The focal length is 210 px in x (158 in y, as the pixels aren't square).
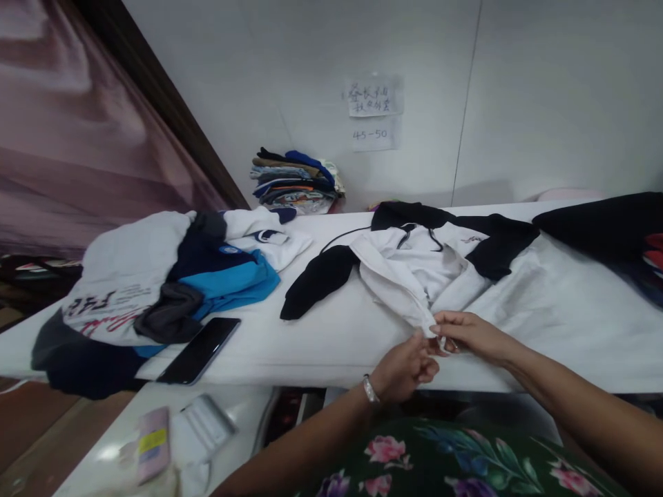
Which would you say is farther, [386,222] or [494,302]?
[386,222]

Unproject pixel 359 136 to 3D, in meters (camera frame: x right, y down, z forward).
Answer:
(0.168, -0.874, 1.251)

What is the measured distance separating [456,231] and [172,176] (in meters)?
1.87

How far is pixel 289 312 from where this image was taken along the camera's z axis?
0.51 m

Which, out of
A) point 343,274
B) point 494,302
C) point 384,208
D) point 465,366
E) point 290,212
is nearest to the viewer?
point 465,366

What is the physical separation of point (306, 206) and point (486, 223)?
0.94 meters

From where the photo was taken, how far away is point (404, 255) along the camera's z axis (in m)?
0.60

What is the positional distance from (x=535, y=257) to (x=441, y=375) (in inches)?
17.09

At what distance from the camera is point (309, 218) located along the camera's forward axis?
1001mm

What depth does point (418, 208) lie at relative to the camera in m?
0.85

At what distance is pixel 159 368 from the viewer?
49.2 centimetres

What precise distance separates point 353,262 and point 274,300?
0.795 feet

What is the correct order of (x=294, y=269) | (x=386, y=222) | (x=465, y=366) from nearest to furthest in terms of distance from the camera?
(x=465, y=366)
(x=294, y=269)
(x=386, y=222)

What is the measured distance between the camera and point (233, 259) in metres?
0.65

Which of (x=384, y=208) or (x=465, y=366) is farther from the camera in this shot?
(x=384, y=208)

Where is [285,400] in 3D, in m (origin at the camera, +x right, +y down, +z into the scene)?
(-0.118, 0.536, 0.603)

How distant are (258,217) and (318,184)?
58.4 cm

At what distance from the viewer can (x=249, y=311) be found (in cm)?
57.1

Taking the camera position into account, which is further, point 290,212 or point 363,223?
point 290,212

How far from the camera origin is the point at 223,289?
0.59m

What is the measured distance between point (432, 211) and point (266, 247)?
639 mm

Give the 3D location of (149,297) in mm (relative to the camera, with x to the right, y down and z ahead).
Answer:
(-400, 149, 574)

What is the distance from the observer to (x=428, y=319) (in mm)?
319
